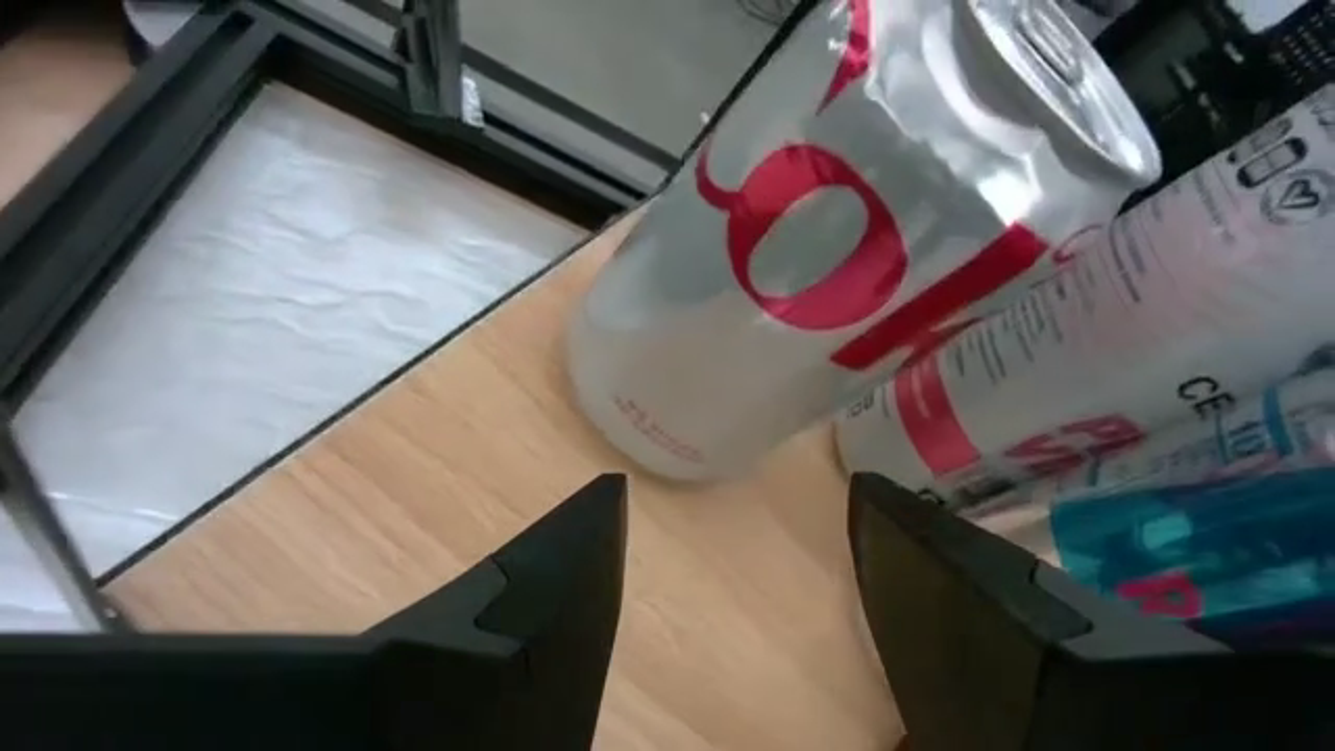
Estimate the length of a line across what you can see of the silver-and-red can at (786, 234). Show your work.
True size ≈ 12.6 cm
Edge pixels: (573, 374), (1086, 39)
Size in the image = √((1086 - 573)² + (374 - 39)²) = 613 px
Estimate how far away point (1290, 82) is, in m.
1.820
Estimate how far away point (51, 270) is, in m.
0.158
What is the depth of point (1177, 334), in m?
0.146
